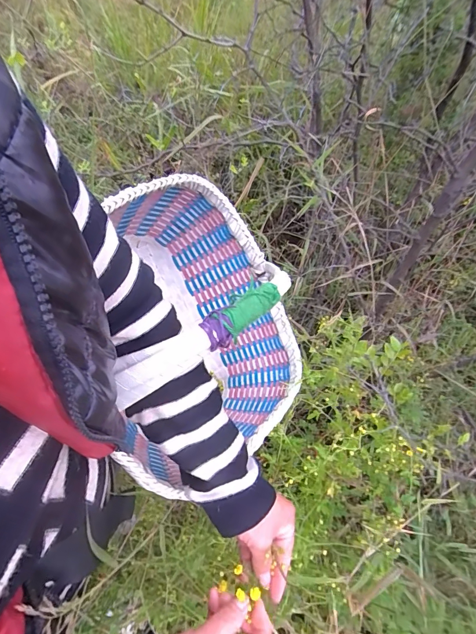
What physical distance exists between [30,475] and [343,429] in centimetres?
36.4

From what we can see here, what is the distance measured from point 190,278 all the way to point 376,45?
761 mm

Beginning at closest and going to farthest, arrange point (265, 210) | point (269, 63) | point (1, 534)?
1. point (1, 534)
2. point (269, 63)
3. point (265, 210)

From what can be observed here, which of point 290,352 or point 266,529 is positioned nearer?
point 266,529

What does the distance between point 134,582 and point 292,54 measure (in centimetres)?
116.5

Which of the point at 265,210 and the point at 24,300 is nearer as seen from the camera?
the point at 24,300

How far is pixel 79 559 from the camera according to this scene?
0.859 ft

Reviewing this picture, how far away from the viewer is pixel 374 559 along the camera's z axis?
1.473 ft

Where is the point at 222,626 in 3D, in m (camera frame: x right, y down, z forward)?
(-0.013, 0.248, 0.285)

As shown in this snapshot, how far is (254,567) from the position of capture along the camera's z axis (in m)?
0.350

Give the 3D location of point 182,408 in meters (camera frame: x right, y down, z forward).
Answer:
(-0.049, 0.080, 0.312)

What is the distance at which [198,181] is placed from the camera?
0.433m

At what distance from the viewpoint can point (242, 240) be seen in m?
0.472

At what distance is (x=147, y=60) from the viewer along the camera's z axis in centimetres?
175.6

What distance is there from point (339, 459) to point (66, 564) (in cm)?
32.7

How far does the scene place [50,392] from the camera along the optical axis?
5.70 inches

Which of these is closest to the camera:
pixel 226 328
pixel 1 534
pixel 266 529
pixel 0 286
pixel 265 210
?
pixel 0 286

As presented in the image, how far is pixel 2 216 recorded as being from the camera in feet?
0.375

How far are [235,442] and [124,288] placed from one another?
0.178 m

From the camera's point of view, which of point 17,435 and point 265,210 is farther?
point 265,210

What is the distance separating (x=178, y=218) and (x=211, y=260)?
2.93 inches

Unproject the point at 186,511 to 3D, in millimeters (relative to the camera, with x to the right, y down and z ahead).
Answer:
(-67, 254, 465)

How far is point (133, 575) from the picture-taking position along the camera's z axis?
16.94 inches
